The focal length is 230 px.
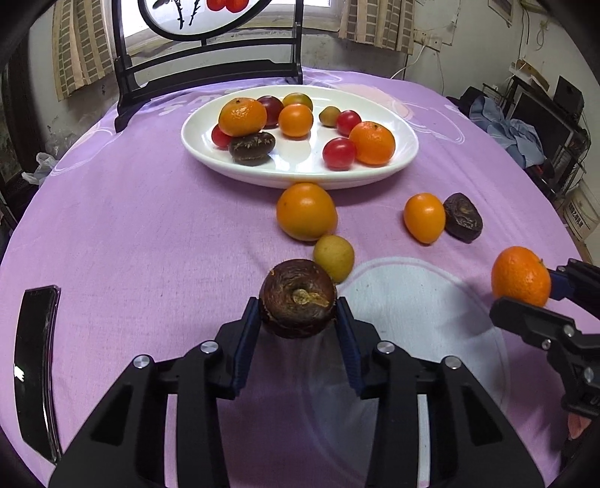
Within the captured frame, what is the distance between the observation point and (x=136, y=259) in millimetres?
141

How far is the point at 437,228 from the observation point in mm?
149

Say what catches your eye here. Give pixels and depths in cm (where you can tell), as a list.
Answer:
- small yellow fruit [333, 258]: 12.9 cm
- white oval plate [406, 149]
- dark brown wrinkled fruit [297, 302]: 10.8 cm
- black phone [36, 368]

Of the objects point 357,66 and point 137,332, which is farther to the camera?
point 357,66

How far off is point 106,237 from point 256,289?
0.144 meters

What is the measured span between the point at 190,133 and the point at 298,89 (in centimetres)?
19.1

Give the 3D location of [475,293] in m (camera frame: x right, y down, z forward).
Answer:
(0.141, 0.036, 0.139)

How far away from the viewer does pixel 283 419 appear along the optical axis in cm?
9.4

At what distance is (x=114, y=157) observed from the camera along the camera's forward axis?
0.723 ft

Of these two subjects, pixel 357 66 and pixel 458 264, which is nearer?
pixel 458 264

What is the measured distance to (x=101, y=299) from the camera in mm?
119

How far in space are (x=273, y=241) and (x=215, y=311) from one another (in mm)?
60

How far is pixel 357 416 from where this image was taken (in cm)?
9.5

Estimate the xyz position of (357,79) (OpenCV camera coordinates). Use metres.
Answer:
(0.138, -0.377, 0.403)

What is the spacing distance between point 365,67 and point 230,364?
1229mm

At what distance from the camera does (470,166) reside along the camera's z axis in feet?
0.800

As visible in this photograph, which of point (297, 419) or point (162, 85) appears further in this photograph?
point (162, 85)

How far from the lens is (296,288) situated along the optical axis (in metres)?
0.111
